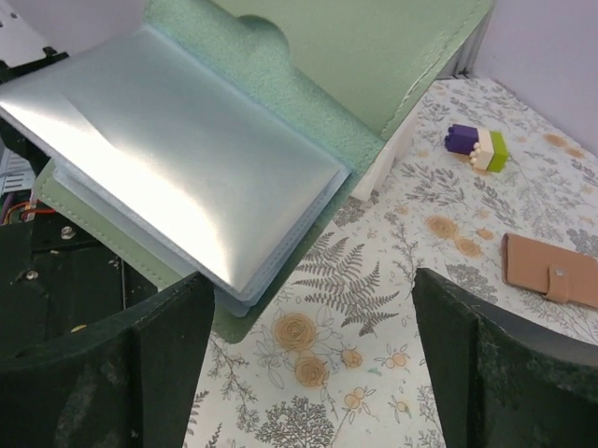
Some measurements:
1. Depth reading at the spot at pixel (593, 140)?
The range from the camera to the spot at pixel (593, 140) is 656 mm.
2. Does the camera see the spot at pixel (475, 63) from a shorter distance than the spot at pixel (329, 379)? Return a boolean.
False
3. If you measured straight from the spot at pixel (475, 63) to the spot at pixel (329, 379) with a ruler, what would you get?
The distance of the spot at pixel (475, 63) from the spot at pixel (329, 379) is about 817 mm.
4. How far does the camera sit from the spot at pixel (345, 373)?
In this image, the depth of the spot at pixel (345, 373) is roughly 348 mm.
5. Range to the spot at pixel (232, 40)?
The distance between the lens and the spot at pixel (232, 40) is 142 mm.
